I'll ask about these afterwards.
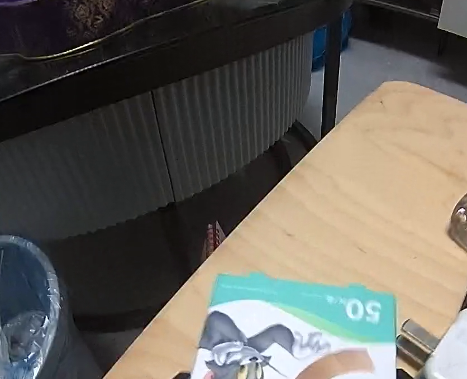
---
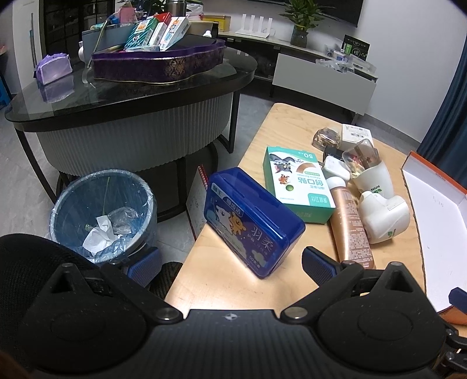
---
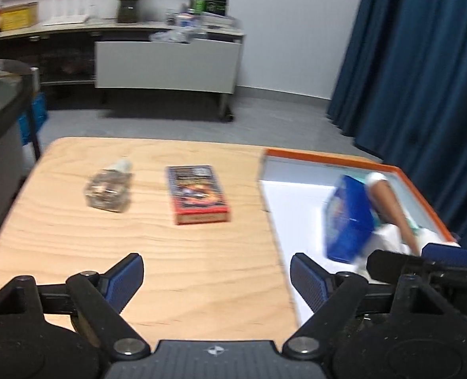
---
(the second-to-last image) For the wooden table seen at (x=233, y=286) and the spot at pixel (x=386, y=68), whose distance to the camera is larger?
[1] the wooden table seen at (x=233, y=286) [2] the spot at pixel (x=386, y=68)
2
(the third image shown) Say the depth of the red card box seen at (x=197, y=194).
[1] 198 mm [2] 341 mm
2
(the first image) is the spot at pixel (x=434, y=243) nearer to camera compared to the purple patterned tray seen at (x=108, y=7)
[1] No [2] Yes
2
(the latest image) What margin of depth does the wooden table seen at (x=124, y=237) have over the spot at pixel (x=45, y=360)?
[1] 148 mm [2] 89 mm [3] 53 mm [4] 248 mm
4
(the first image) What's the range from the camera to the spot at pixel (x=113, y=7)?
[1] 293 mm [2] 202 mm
1
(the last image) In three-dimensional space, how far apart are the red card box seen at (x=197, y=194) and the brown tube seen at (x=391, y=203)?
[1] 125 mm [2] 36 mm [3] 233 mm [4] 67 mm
3
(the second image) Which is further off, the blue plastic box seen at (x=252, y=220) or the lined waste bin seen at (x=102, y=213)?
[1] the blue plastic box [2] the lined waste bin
2
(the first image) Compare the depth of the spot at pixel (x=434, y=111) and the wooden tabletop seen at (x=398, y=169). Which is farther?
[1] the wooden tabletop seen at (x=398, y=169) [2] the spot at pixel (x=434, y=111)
2
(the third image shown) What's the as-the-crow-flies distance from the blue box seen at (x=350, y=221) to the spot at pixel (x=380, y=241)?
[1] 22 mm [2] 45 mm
2
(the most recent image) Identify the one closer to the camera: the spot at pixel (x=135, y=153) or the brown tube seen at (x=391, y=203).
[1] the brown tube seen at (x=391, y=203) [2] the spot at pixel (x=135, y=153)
1
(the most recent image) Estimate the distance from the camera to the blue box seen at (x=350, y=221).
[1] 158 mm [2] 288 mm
2
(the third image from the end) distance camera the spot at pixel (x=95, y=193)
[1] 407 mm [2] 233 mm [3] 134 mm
1
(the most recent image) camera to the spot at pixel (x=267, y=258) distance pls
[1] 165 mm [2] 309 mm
2
